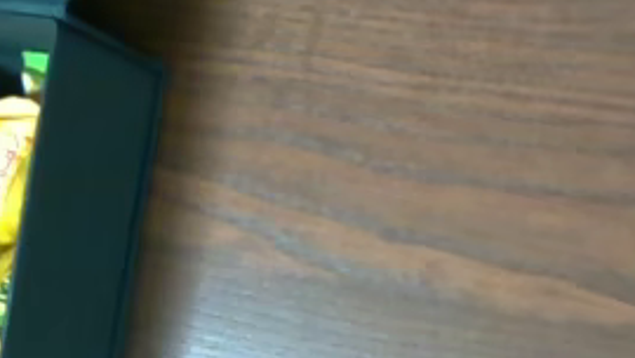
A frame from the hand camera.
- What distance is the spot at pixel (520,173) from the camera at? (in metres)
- About 0.302 metres
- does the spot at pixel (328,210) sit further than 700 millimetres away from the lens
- No
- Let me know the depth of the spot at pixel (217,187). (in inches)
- About 13.1 inches
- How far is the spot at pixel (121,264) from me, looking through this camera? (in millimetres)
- About 329 millimetres
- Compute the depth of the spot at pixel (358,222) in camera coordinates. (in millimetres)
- About 316 millimetres
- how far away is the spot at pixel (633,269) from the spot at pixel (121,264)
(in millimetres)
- About 207 millimetres
